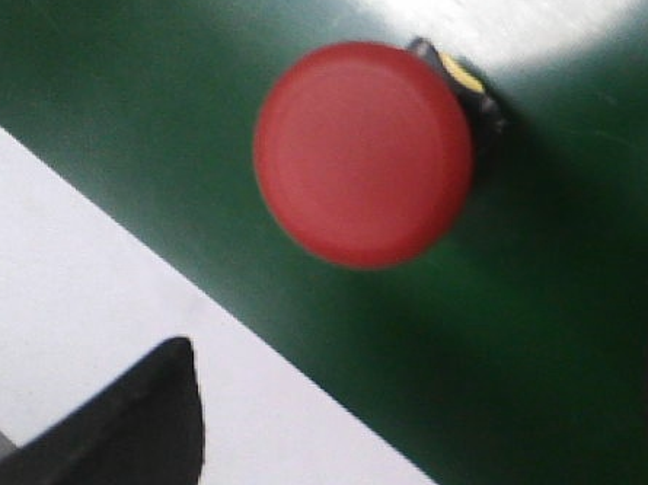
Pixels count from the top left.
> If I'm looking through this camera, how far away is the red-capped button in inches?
4 inches
